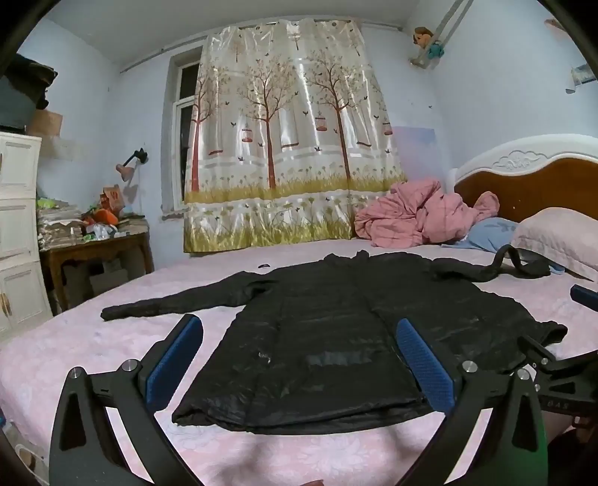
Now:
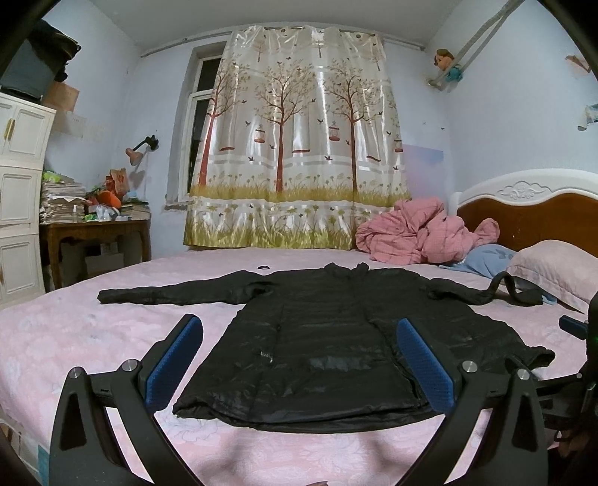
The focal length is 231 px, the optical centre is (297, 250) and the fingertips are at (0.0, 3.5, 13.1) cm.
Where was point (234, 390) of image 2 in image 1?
[230, 395]
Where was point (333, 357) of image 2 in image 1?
[332, 353]
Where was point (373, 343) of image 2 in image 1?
[374, 334]
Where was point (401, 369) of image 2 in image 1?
[404, 361]
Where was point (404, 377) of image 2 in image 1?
[406, 368]
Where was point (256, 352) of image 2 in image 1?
[254, 354]
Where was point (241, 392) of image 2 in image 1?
[237, 396]
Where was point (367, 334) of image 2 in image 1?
[368, 324]
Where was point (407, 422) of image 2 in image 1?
[411, 417]
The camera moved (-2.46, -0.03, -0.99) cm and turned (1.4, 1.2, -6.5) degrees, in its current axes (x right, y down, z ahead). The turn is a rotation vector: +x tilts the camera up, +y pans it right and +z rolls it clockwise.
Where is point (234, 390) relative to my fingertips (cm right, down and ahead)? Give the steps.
In image 1: (230, 395)
Lens distortion: too large to triangulate
Estimated depth: about 20.1 cm
Right of the camera: about -6.5 cm
Down from the camera: about 14.6 cm
Offset = (right, down, depth) - fingertips = (-6.5, 14.6, 20.1) - (0.0, 3.5, 13.1) = (-6.5, 11.1, 7.0) cm
Is that point where the fingertips would close? no
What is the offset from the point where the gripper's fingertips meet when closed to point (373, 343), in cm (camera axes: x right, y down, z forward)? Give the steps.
In image 1: (374, 334)
Lens distortion: too large to triangulate
Estimated depth: about 31.3 cm
Right of the camera: about 11.5 cm
Down from the camera: about 14.1 cm
Offset = (right, down, depth) - fingertips = (11.5, 14.1, 31.3) - (0.0, 3.5, 13.1) = (11.5, 10.6, 18.2) cm
Is that point where the fingertips would close? no
